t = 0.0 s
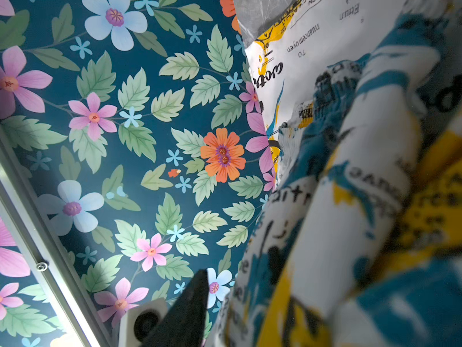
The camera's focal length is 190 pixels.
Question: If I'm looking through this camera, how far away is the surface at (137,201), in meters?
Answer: About 0.388m.

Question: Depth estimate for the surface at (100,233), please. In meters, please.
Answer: About 0.381m.

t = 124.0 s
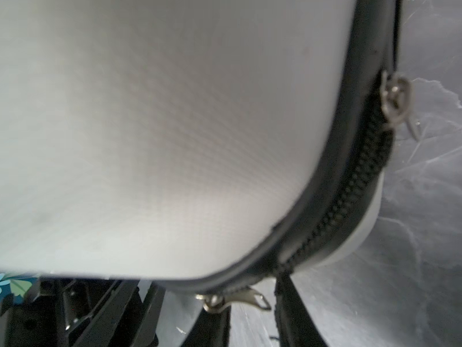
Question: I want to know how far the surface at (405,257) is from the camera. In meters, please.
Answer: About 0.114m.

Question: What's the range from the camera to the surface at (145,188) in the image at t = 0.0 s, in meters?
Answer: About 0.388m.

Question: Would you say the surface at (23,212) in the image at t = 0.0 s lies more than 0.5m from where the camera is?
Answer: No.

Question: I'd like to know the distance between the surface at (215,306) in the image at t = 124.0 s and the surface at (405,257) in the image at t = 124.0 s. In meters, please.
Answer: About 0.125m.

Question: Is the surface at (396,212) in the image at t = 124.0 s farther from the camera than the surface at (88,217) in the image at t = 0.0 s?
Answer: No.

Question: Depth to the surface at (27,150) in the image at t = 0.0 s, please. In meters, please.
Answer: About 0.338m.

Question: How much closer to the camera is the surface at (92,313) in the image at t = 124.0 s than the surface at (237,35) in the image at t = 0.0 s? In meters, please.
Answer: 0.236m.

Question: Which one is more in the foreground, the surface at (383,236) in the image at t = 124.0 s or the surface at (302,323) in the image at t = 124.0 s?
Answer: The surface at (302,323) in the image at t = 124.0 s.

